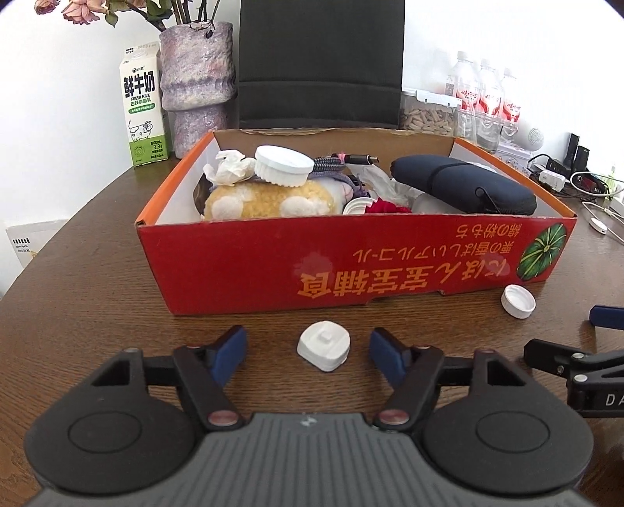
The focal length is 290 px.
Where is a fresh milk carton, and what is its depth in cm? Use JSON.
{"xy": [146, 118], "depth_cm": 41.0}
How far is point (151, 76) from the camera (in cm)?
37.0
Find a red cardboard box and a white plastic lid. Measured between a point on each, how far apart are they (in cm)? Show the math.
Red cardboard box: at (261, 265), depth ≈ 15.5 cm
White plastic lid: at (323, 345), depth ≈ 15.4 cm
Offset across the image ≈ 5.5 cm
Depth offset = 15.5 − 15.4 = 0.1 cm
Straight-line distance = √(offset across the image² + depth offset²) = √(5.5² + 0.1²) = 5.5 cm
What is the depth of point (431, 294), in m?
0.198
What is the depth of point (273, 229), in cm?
14.2
